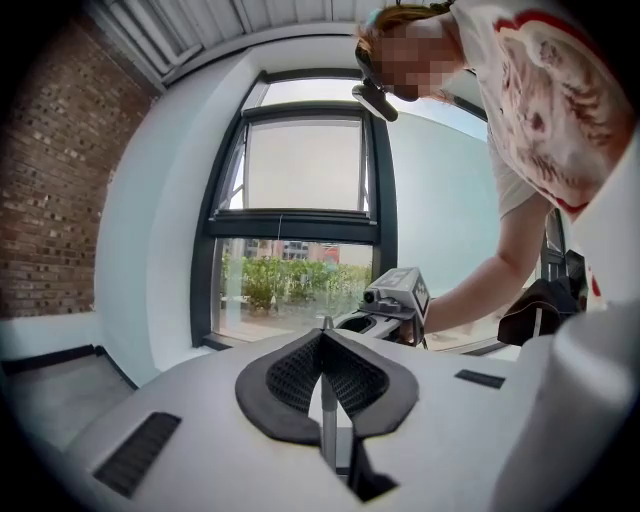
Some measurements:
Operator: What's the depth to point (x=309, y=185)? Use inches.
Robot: 32.1 inches
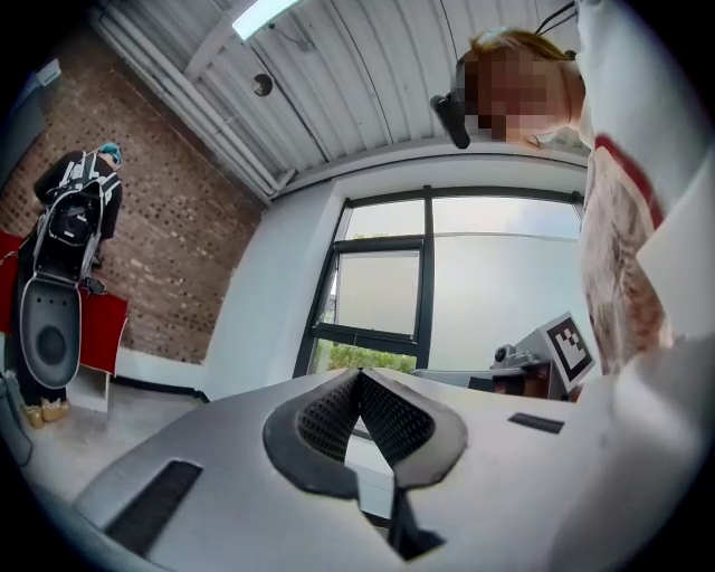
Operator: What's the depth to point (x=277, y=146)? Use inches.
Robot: 65.9 inches
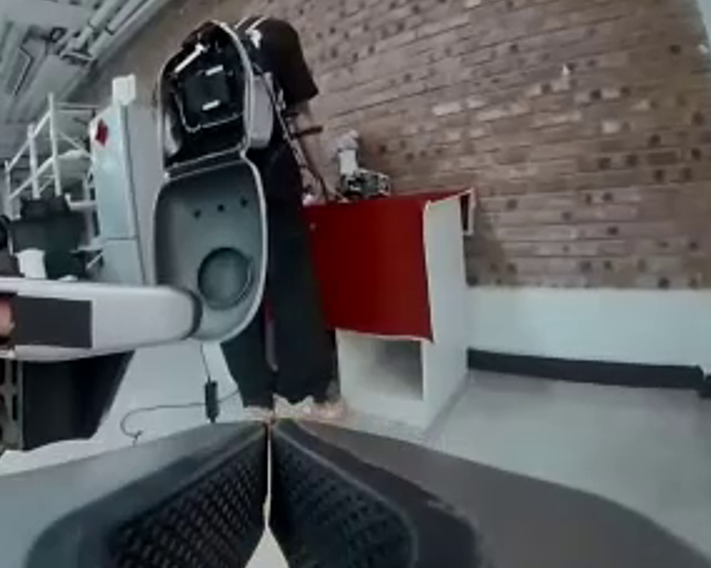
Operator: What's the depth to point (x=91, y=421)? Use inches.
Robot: 6.4 inches
